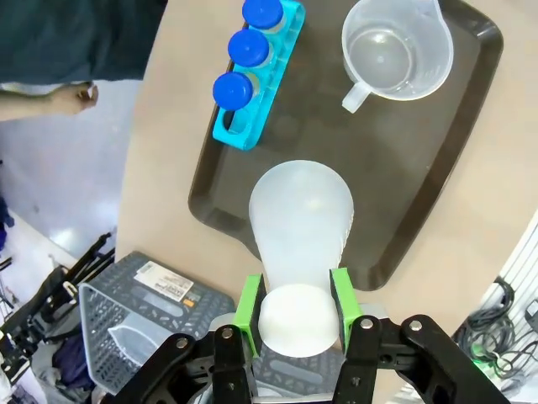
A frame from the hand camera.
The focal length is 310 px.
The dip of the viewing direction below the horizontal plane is 67 degrees.
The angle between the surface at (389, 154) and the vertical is 89 degrees.
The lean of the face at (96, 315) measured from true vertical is 3 degrees.
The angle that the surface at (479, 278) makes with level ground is 0 degrees.
